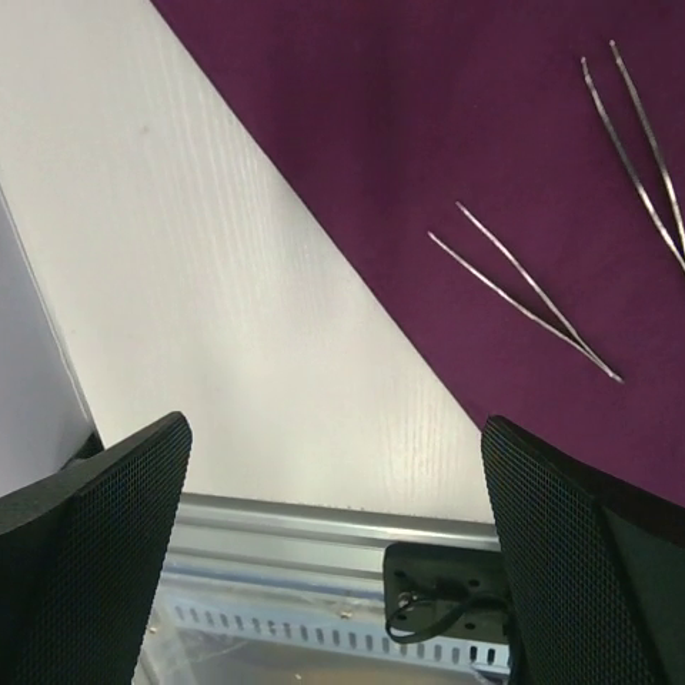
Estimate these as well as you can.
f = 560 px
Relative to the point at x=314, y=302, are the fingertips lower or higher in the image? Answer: lower
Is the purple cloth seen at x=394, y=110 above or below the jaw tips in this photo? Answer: above
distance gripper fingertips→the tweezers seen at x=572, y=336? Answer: 121 mm
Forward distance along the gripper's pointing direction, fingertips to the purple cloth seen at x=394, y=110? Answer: 103 mm
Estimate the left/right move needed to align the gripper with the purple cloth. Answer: right: 19 mm
